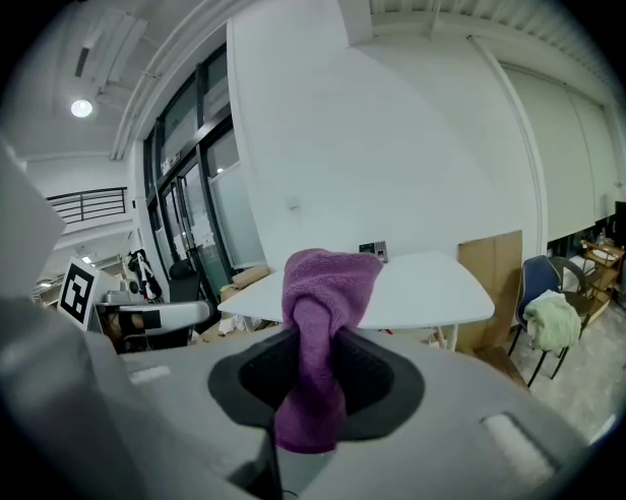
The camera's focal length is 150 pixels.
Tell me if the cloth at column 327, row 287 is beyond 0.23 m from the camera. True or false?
False.
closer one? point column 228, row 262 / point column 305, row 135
Point column 305, row 135.
